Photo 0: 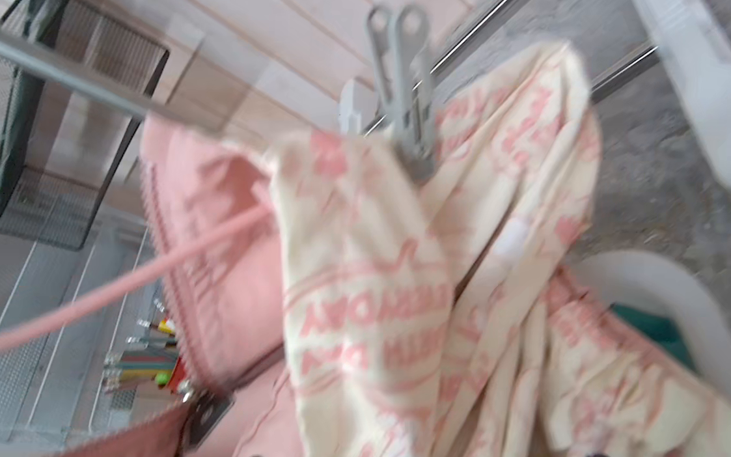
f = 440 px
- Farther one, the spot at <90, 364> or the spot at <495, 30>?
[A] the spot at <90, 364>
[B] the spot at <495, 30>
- [A] the spot at <90, 364>
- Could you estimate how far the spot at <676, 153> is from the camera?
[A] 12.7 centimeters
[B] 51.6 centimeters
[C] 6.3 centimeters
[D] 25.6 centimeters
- [D] 25.6 centimeters
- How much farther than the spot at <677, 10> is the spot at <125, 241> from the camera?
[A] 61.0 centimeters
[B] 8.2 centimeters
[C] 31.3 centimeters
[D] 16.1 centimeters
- [A] 61.0 centimeters
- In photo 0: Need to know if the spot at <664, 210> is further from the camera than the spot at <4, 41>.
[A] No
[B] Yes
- [A] No
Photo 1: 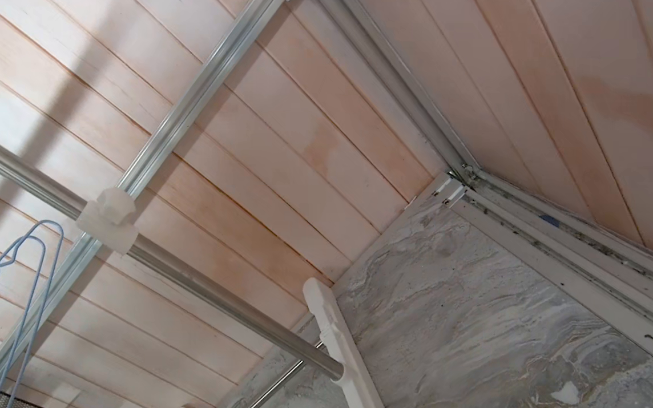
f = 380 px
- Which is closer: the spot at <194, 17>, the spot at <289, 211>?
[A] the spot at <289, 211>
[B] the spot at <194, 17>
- [B] the spot at <194, 17>
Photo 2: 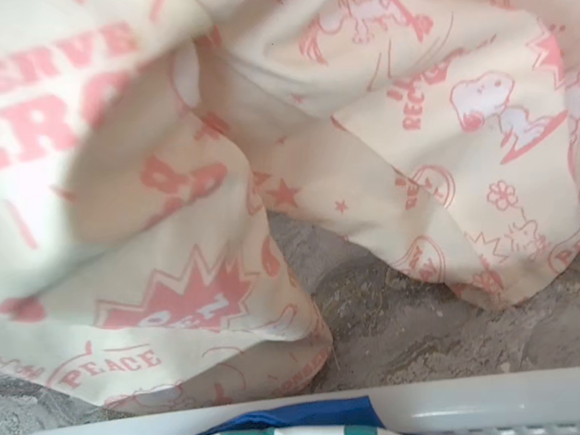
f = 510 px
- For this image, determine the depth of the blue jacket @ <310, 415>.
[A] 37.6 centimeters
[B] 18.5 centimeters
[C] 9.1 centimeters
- [B] 18.5 centimeters
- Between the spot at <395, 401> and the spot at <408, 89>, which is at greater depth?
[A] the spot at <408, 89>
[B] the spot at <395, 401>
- [A] the spot at <408, 89>
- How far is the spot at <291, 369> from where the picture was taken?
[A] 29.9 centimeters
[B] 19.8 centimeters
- [A] 29.9 centimeters
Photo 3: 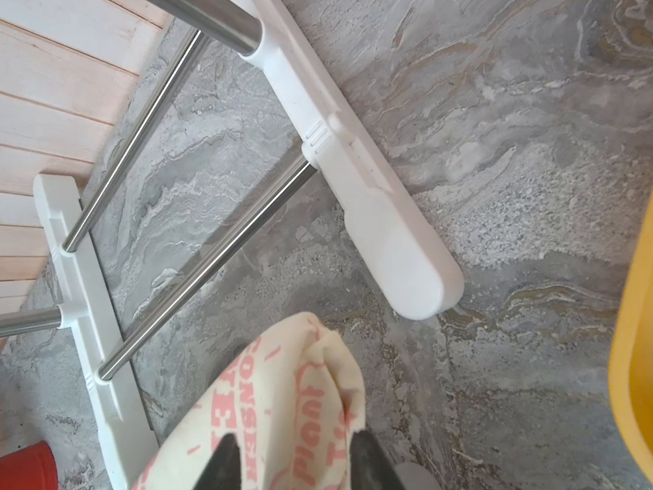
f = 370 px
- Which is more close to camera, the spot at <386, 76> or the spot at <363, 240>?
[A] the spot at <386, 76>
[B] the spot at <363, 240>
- [B] the spot at <363, 240>
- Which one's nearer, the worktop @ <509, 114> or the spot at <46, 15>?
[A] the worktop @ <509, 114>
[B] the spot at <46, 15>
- [A] the worktop @ <509, 114>
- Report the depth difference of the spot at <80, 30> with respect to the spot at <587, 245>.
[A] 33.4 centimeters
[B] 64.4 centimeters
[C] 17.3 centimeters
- [C] 17.3 centimeters
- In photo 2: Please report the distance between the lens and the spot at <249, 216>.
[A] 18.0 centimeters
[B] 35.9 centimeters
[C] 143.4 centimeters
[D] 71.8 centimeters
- [A] 18.0 centimeters
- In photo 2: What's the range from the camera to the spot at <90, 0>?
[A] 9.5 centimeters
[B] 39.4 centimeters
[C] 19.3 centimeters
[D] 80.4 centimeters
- [A] 9.5 centimeters
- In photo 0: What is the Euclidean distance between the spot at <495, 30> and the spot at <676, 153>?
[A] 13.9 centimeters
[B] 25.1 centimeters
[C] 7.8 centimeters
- [B] 25.1 centimeters
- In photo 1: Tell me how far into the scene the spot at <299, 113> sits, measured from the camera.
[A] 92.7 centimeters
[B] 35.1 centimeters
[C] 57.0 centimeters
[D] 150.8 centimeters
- [C] 57.0 centimeters
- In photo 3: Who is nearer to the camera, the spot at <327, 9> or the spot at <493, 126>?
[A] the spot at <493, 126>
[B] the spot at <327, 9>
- [A] the spot at <493, 126>
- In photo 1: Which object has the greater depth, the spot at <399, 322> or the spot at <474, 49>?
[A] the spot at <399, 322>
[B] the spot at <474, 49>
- [A] the spot at <399, 322>
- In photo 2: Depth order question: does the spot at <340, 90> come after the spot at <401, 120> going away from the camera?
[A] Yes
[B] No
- [B] No
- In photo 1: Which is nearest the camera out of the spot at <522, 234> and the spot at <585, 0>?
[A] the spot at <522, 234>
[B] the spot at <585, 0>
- [B] the spot at <585, 0>
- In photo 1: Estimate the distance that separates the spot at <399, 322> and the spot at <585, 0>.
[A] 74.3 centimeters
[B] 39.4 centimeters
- [B] 39.4 centimeters
